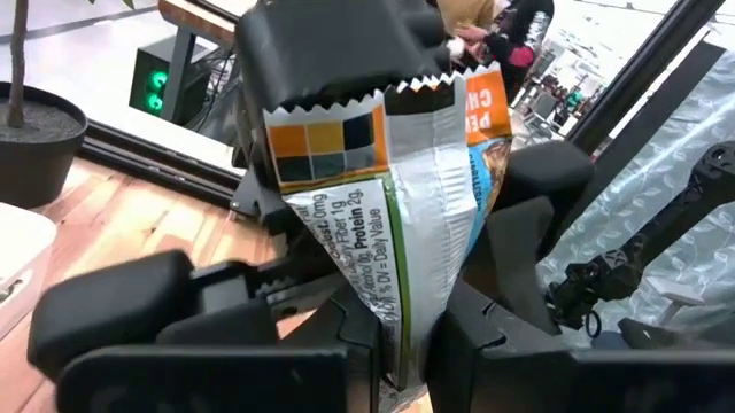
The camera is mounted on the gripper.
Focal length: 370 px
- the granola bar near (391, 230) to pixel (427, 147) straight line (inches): 0.7
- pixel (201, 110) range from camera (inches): 84.0
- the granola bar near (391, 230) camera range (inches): 2.6
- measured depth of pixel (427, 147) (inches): 2.7
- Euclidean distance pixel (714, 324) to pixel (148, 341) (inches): 89.5
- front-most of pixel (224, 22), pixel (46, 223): pixel (46, 223)
